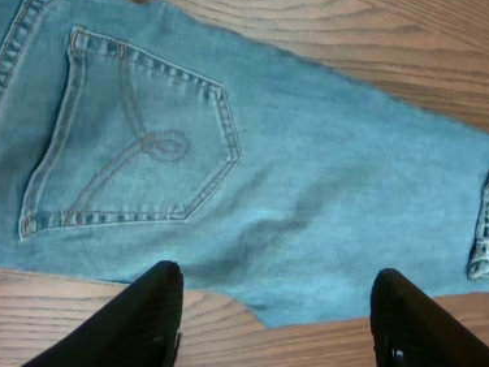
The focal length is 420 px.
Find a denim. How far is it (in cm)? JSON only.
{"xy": [100, 139], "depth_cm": 29.3}
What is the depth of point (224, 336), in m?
0.39
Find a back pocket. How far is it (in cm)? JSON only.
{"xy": [141, 158], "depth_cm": 30.9}
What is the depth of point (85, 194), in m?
0.30
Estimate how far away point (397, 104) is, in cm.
39.1
